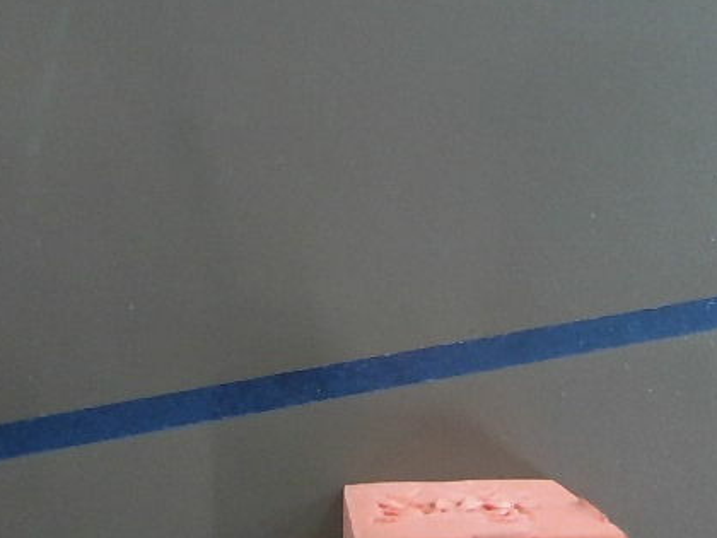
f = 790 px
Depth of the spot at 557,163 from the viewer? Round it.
9 inches
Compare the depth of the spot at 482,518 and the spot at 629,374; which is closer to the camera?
The spot at 482,518
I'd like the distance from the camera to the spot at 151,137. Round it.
9 inches
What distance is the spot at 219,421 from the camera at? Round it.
9 inches
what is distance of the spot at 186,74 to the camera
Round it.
9 inches
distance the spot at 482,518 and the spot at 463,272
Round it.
3 inches
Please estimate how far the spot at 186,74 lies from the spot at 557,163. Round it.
4 inches
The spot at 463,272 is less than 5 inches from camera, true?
No
